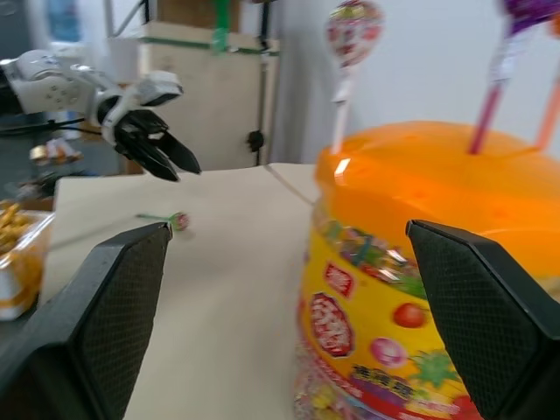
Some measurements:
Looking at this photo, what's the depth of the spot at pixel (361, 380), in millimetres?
191 millimetres, roughly.
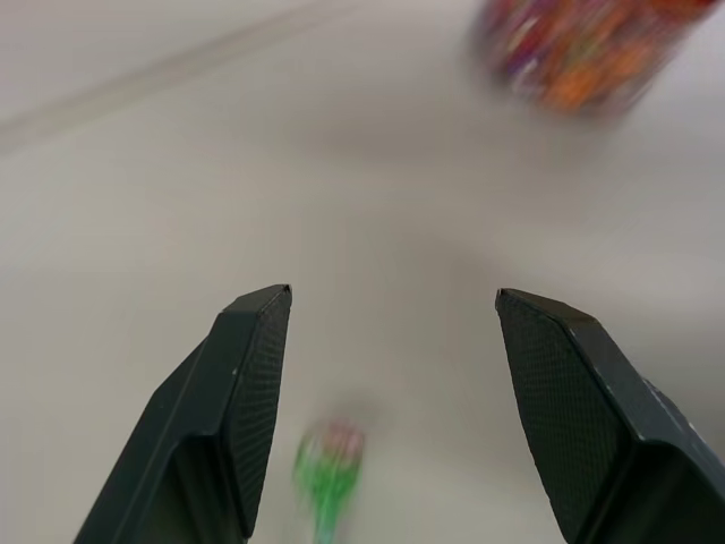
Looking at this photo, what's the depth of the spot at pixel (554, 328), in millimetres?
76 millimetres, roughly.
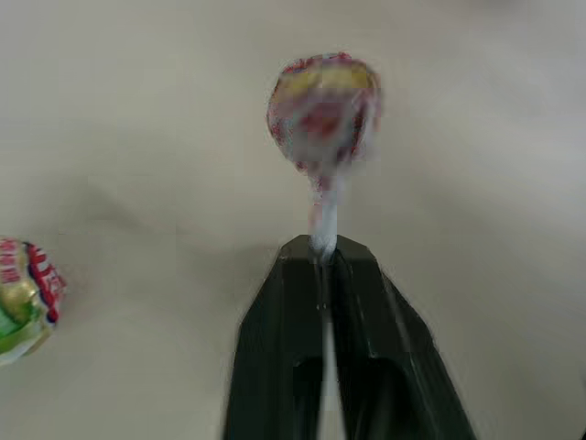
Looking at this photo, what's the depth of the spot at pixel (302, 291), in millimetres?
68 millimetres, roughly.
